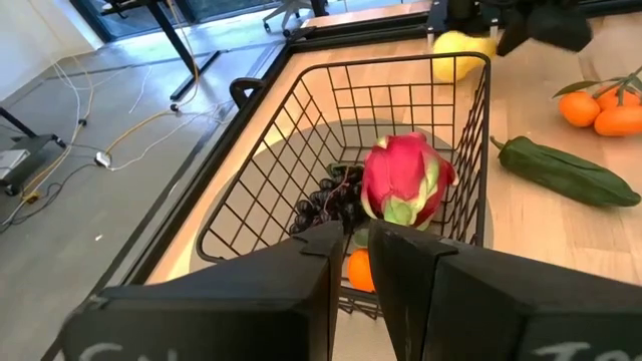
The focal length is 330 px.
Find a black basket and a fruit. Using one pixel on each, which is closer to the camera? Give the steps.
Black basket: pixel (339, 110), depth ≈ 60.2 cm
Fruit: pixel (578, 104), depth ≈ 40.3 cm
Depths: 40.3 < 60.2
Closer: fruit
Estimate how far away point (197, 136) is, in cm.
216.7
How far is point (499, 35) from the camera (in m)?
0.55
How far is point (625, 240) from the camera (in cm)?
31.1
